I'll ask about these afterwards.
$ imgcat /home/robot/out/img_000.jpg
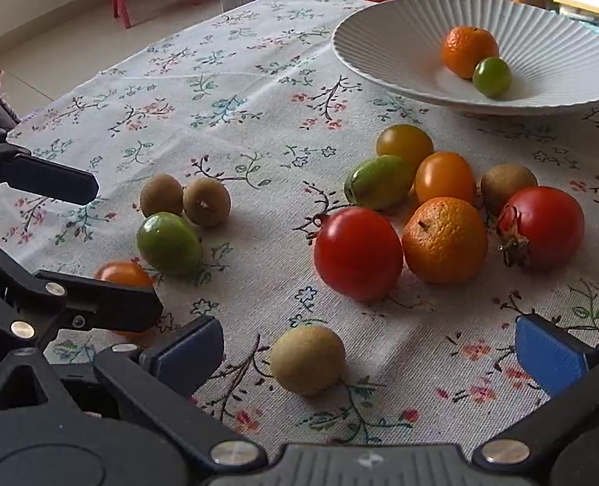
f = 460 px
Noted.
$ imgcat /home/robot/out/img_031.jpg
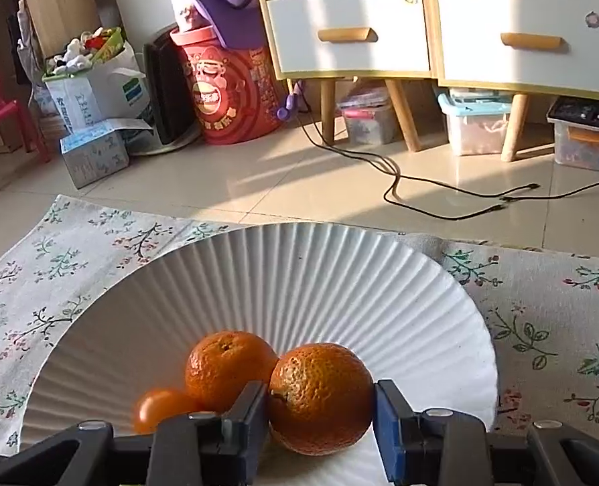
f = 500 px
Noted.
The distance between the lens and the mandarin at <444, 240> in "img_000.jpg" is 171 mm.
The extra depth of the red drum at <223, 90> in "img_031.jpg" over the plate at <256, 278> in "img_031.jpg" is 1011 mm.
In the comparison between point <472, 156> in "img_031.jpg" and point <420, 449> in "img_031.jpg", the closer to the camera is point <420, 449> in "img_031.jpg".
